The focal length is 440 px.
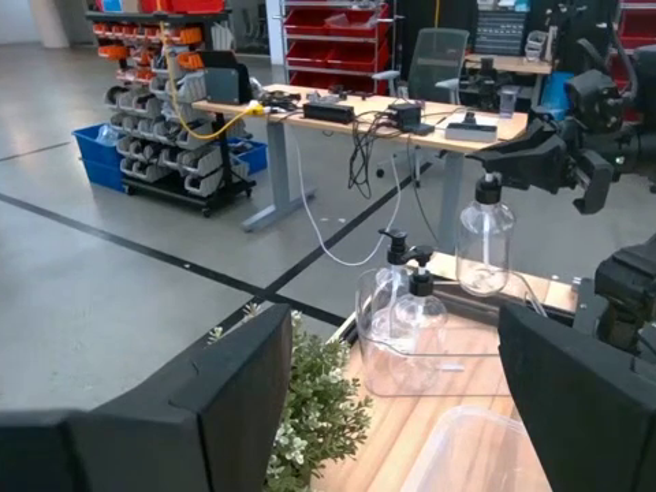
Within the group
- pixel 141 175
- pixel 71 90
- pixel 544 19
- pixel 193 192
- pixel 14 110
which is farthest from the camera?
pixel 71 90

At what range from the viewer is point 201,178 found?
9.973ft

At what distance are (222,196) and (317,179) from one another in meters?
0.83

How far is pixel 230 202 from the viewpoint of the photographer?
3.30m

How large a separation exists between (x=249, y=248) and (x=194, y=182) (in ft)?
2.33

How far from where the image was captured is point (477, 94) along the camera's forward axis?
223.9 centimetres

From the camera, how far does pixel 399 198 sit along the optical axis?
331.0cm

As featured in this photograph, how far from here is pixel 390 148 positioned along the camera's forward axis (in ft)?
12.67

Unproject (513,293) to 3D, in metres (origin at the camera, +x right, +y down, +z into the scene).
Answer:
(0.320, 0.082, 0.742)

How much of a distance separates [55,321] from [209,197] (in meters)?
1.27

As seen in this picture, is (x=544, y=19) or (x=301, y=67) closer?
(x=544, y=19)

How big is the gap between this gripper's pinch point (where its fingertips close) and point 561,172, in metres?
0.42

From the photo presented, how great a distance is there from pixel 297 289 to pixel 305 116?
2.926ft

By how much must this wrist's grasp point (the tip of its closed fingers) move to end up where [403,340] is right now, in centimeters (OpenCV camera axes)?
(8.4, 10.7, 47.6)

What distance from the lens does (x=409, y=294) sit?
1.858 ft

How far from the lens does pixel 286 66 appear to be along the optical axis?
5.22 meters

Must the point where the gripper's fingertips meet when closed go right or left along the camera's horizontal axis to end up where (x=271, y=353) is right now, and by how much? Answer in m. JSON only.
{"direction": "left", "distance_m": 0.029}

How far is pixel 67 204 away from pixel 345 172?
211.2 centimetres

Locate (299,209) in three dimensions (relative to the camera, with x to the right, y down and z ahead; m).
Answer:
(-0.195, -0.258, 3.193)

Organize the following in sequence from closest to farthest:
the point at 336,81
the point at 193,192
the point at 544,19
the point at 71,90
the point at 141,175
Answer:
the point at 193,192 → the point at 141,175 → the point at 544,19 → the point at 336,81 → the point at 71,90

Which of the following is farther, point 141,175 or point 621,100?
point 141,175

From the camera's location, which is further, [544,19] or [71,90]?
[71,90]

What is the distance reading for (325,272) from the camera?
97.67 inches

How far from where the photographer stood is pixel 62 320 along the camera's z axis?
85.93 inches

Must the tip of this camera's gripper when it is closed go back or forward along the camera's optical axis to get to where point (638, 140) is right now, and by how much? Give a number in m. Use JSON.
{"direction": "forward", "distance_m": 0.338}

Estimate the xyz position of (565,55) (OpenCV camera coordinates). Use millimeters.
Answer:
(2109, -1697, 3782)

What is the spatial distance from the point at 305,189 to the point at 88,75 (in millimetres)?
4758
